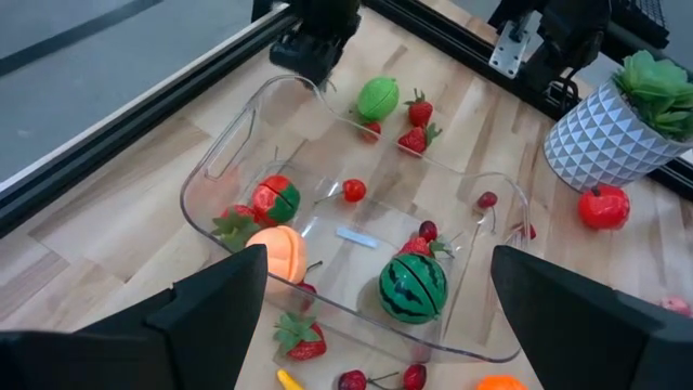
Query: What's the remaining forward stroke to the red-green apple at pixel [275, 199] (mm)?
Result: 194 millimetres
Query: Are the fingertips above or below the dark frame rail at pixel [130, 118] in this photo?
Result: Below
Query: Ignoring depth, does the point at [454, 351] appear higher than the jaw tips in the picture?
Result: No
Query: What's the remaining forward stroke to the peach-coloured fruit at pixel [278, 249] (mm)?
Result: 156 millimetres
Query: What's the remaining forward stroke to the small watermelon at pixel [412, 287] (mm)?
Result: 149 millimetres
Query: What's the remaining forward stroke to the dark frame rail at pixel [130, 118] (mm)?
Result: 254 millimetres
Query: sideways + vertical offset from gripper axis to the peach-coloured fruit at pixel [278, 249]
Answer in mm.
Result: Left by 68 millimetres, then down by 80 millimetres
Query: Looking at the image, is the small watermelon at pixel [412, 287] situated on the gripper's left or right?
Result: Right
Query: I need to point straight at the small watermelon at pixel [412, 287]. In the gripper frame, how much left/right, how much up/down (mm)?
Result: Right by 41 millimetres, then down by 111 millimetres
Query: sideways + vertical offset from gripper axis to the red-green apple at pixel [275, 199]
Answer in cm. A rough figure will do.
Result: Left by 8 centimetres, then down by 5 centimetres
